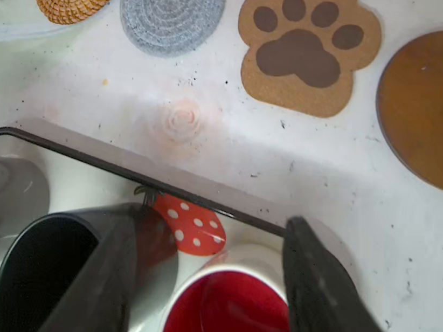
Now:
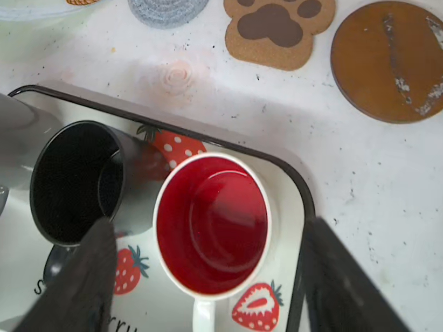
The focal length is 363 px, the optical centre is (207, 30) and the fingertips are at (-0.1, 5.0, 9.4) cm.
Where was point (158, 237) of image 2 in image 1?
out of view
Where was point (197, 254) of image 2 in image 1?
out of view
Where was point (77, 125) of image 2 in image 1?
[50, 220]
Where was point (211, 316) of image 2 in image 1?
out of view
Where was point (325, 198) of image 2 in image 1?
[374, 291]
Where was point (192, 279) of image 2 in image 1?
out of view
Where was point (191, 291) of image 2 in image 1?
out of view
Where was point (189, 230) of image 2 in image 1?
[200, 331]
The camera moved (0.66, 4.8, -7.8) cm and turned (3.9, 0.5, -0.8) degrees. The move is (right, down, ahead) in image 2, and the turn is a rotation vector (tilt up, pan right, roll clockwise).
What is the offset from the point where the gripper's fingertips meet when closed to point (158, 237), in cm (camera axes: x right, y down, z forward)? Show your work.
In image 1: out of view, so can't triangulate
Depth ≈ 25.3 cm
Right of the camera ≈ -3.5 cm
Down from the camera ≈ 13.5 cm
Offset = (right, down, depth) - fingertips = (-3.5, 13.5, 25.3) - (-0.1, 5.0, 9.4) = (-3.4, 8.5, 15.9) cm
Would the fingertips close on that exact spot? no
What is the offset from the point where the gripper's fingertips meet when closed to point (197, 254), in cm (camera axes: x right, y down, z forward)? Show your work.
In image 1: out of view, so can't triangulate
Depth ≈ 30.5 cm
Right of the camera ≈ -0.9 cm
Down from the camera ≈ 17.5 cm
Offset = (right, down, depth) - fingertips = (-0.9, 17.5, 30.5) - (-0.1, 5.0, 9.4) = (-0.8, 12.5, 21.1) cm
Would the fingertips close on that exact spot? no
